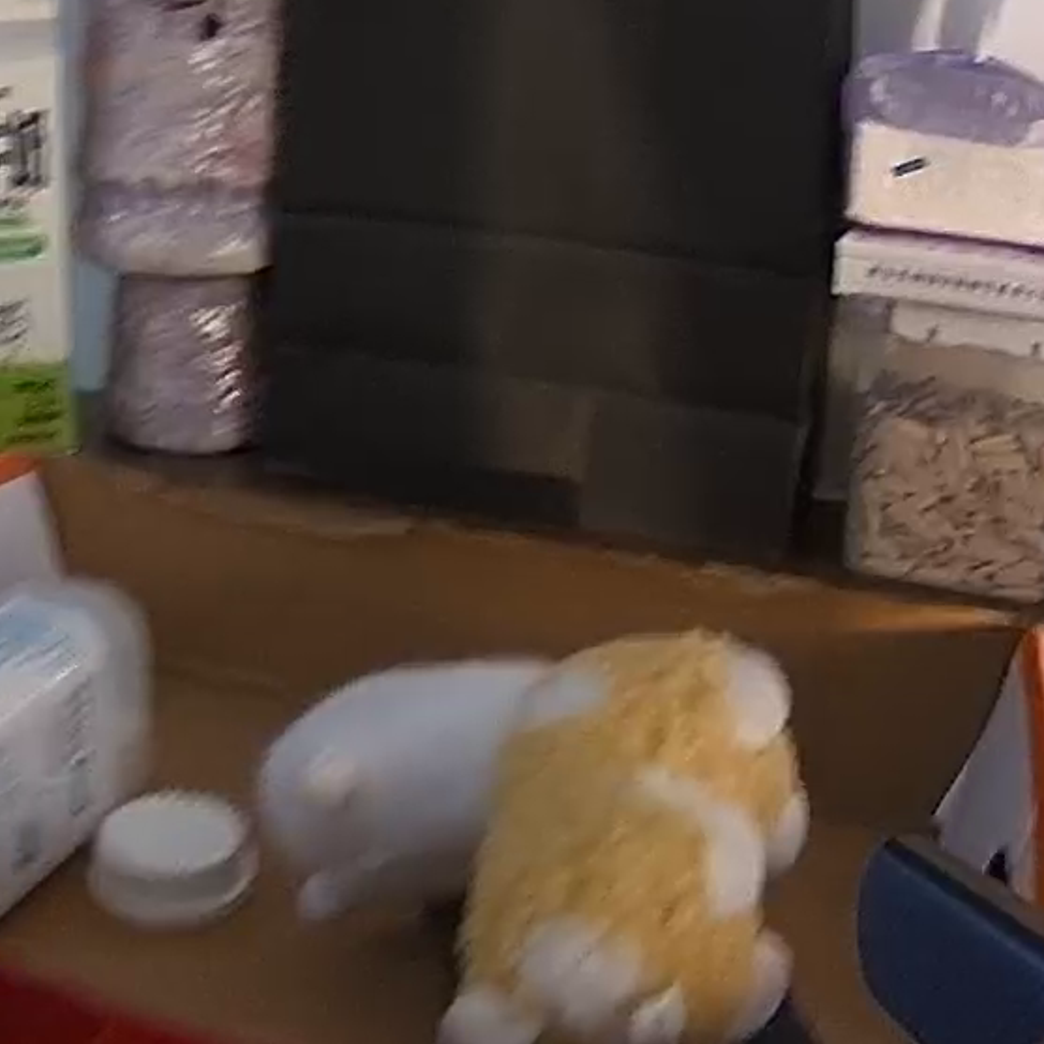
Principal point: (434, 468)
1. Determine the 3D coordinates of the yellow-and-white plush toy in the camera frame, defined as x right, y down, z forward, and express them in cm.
(4.3, 5.1, 24.5)
